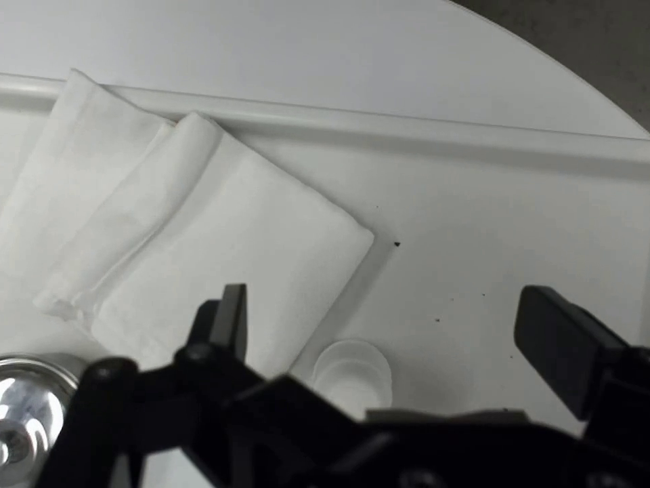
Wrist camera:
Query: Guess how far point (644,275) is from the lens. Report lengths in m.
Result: 0.29 meters
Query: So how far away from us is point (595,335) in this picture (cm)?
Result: 13 centimeters
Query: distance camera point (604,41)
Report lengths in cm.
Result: 109 centimeters
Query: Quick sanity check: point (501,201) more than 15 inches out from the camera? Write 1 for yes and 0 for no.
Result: 0
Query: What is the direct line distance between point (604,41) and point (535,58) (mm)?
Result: 959 millimeters
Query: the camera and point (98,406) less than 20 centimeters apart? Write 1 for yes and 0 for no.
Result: 1
